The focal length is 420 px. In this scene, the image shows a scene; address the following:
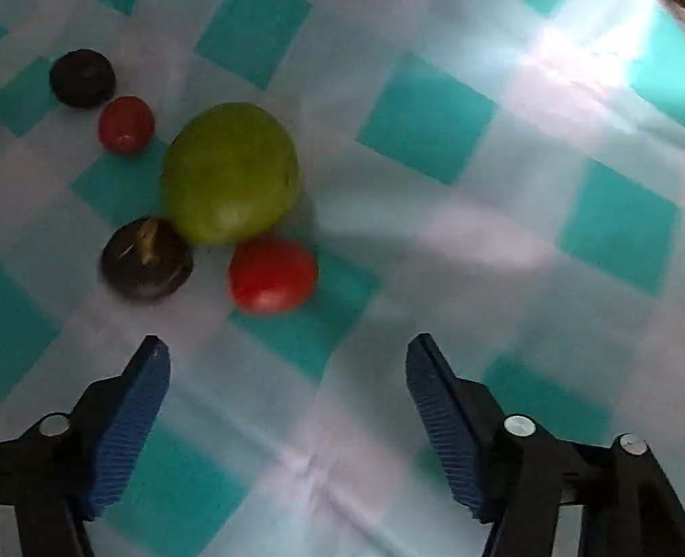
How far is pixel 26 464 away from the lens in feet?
0.187

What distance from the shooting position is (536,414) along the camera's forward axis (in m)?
0.133

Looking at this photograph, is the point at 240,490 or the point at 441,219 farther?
the point at 441,219

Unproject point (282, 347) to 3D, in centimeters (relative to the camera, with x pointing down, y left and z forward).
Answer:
(3.0, 2.5, 17.7)

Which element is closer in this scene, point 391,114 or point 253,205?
point 253,205

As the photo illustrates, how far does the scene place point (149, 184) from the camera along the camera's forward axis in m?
0.190

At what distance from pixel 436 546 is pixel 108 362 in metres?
0.151

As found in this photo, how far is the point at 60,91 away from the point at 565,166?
0.272 meters

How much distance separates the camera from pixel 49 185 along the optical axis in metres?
0.175

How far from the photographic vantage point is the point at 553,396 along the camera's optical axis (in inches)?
5.30

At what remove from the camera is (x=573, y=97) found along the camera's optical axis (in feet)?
0.563

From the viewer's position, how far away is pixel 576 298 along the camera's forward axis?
0.152m

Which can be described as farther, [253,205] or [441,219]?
[441,219]

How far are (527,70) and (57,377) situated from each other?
26.2 cm

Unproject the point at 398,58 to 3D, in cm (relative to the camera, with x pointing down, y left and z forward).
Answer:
(-10.6, -3.0, 18.2)

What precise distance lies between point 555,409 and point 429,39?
17.1cm

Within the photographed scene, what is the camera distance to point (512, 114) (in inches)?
7.14

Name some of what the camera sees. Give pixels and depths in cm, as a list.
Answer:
- dark fruit (147, 261): 16.0 cm
- checked tablecloth (423, 127): 19.0 cm
- red tomato (272, 274): 16.6 cm
